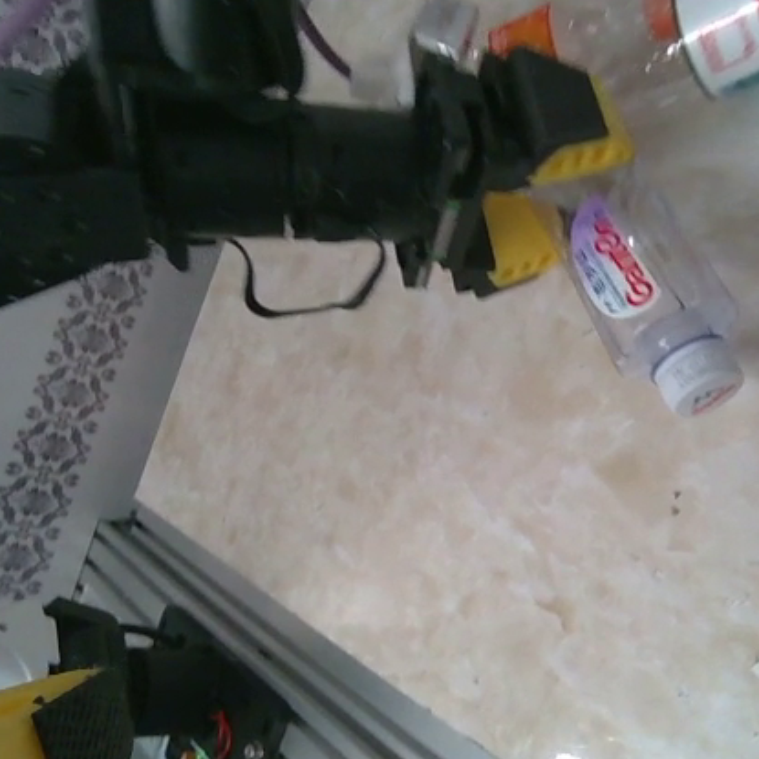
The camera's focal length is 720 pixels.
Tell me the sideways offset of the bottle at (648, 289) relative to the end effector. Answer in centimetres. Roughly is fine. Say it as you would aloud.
right: seven centimetres
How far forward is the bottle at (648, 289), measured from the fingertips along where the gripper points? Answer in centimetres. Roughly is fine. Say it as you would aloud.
twenty-two centimetres
